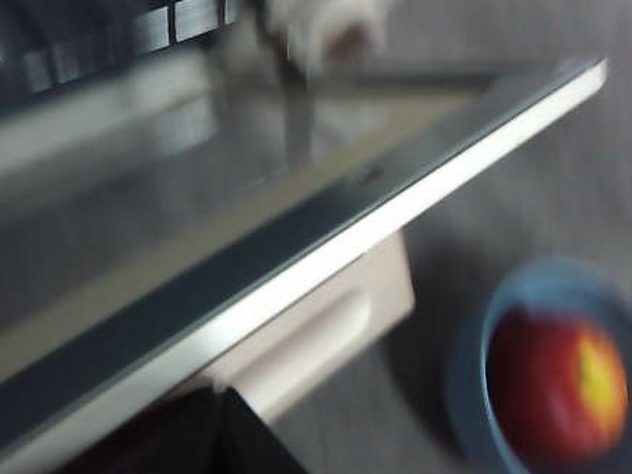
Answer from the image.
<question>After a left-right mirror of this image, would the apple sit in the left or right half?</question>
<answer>left</answer>
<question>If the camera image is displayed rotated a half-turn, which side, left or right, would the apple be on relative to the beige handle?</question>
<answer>left</answer>
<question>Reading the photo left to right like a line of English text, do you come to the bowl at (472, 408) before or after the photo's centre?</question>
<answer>after</answer>
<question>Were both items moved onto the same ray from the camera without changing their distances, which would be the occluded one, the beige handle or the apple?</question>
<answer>the apple</answer>
